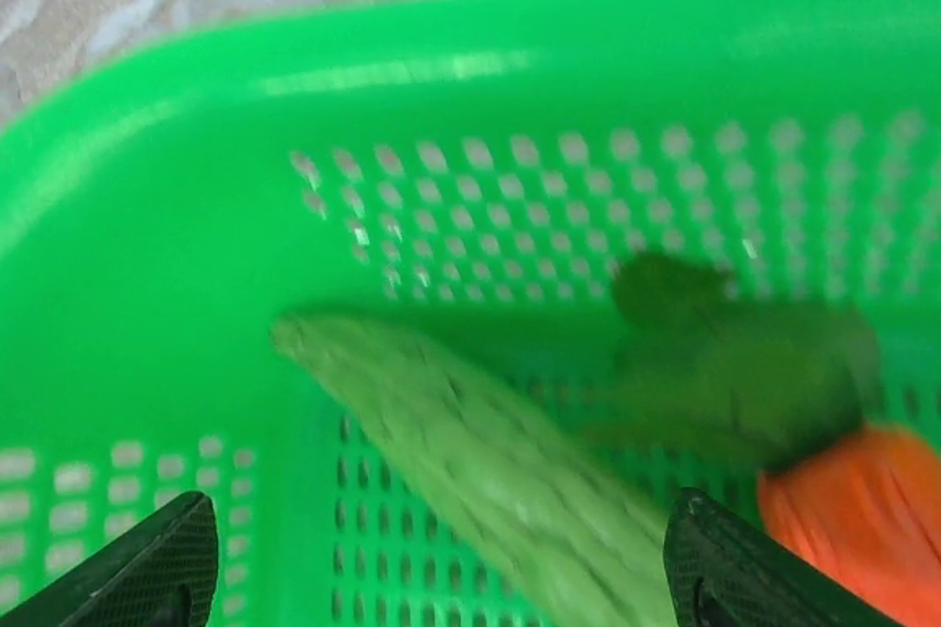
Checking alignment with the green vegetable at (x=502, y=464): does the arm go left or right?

right

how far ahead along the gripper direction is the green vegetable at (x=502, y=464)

3.1 cm

